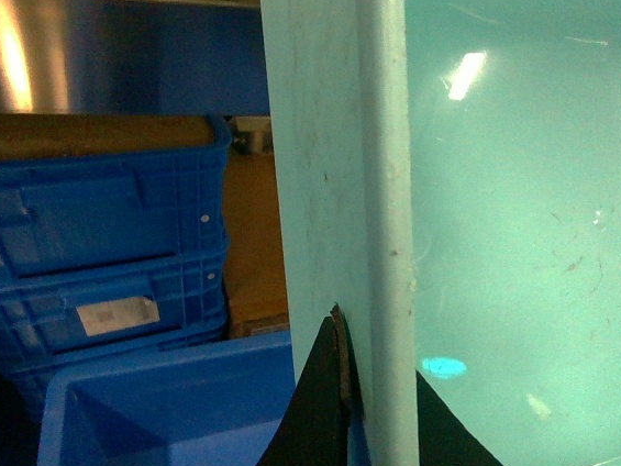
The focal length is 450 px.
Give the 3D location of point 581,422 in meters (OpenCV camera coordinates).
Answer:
(0.120, 0.084, 0.194)

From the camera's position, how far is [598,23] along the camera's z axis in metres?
0.196

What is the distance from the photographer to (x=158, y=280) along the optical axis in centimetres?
57.0

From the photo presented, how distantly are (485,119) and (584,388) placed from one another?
5.13 inches

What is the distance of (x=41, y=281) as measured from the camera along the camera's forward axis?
502 mm

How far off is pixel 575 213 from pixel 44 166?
0.440 meters

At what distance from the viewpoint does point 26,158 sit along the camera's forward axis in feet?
1.431

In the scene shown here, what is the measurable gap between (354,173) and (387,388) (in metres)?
0.033

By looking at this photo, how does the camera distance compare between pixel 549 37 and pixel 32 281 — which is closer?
pixel 549 37

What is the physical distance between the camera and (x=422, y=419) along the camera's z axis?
6.8 cm

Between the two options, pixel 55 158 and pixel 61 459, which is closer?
pixel 61 459

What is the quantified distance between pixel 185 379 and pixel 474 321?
14.06 inches

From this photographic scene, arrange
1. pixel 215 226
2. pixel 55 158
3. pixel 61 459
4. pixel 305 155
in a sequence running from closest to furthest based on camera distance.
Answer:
pixel 305 155 < pixel 61 459 < pixel 55 158 < pixel 215 226

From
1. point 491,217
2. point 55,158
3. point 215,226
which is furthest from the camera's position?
point 215,226

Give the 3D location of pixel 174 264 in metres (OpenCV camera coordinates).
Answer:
(-0.173, 0.040, 0.564)

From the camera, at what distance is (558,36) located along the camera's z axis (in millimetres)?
192

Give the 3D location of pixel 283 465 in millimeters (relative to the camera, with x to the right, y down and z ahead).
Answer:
(-4, 32, 61)

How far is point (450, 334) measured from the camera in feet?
0.593

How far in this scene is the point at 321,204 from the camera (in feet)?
0.301

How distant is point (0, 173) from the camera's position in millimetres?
418

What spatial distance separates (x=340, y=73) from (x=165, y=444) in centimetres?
56.4

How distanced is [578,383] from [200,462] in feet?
1.506

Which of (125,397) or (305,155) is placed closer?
(305,155)
